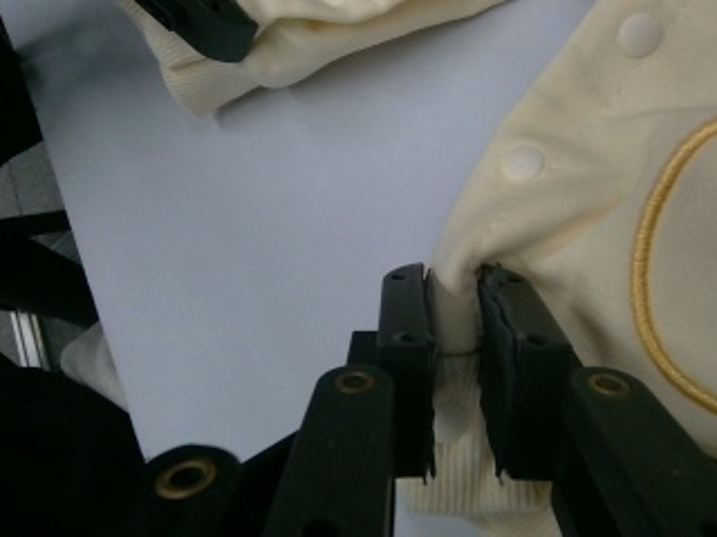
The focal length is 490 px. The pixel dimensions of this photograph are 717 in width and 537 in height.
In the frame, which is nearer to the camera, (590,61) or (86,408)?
(590,61)

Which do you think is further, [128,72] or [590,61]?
[128,72]

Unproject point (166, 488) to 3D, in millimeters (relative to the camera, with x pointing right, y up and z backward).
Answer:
(-22, -25, -58)

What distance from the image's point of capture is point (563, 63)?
0.325 ft

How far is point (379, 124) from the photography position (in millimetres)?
162

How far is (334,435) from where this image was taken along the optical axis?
0.198 ft

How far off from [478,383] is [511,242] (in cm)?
2.8

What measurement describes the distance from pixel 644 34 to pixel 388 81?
8.6 centimetres

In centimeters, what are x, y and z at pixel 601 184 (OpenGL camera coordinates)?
(4.8, 1.6, -9.1)

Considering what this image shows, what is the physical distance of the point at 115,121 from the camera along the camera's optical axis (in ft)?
0.766

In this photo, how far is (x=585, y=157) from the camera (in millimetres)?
95

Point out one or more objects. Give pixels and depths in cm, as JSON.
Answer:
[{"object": "ribbed cuff", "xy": [460, 473], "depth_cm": 8.9}]

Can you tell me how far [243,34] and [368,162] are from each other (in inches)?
2.03

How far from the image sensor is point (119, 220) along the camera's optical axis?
0.212m

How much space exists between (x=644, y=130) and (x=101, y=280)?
0.657 feet

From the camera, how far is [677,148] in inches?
3.42

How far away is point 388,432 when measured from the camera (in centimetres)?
6.0

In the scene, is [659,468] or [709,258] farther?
[709,258]
